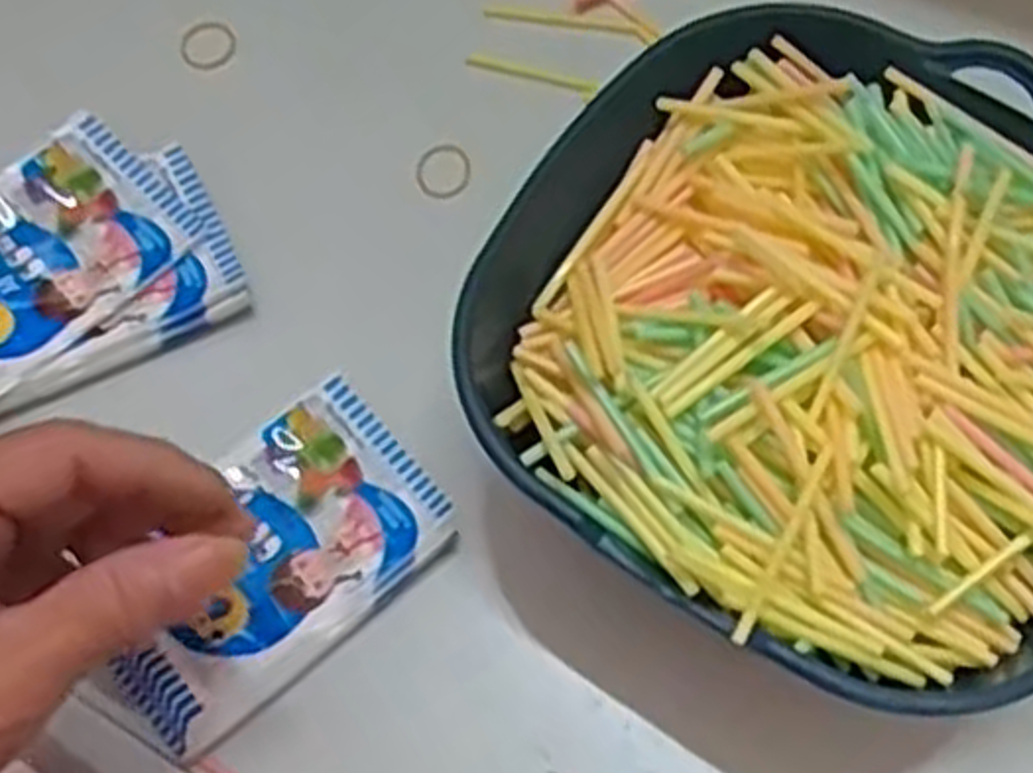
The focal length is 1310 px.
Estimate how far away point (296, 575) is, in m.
0.41
